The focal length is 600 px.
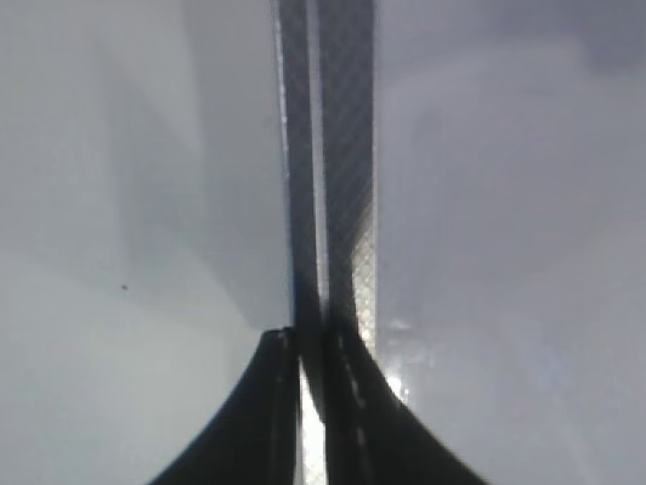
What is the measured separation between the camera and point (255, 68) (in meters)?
0.101

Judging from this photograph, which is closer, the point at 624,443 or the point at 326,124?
the point at 326,124

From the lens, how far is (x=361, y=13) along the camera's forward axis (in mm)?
96

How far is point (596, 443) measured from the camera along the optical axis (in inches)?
5.47

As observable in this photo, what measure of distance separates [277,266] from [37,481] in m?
0.078

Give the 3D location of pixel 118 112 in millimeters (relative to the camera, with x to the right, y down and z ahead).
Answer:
(-36, -23, 104)

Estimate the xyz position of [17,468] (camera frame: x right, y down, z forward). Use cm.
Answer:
(-6.9, 5.1, 13.7)

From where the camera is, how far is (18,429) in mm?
132

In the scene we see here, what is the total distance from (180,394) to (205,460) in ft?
0.193

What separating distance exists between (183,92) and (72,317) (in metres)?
0.052

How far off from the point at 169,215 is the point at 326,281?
3.3cm

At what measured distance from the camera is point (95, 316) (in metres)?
0.121

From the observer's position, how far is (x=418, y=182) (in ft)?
0.359

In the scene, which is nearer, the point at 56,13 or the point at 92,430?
the point at 56,13

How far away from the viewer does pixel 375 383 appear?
0.315 ft

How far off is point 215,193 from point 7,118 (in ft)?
0.126

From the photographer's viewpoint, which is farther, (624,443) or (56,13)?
(624,443)

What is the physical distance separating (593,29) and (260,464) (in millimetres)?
85

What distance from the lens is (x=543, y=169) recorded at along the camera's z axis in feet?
0.361

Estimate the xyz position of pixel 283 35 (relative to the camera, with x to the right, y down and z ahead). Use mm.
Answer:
(-7, -34, 97)

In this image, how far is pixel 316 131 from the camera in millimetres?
104
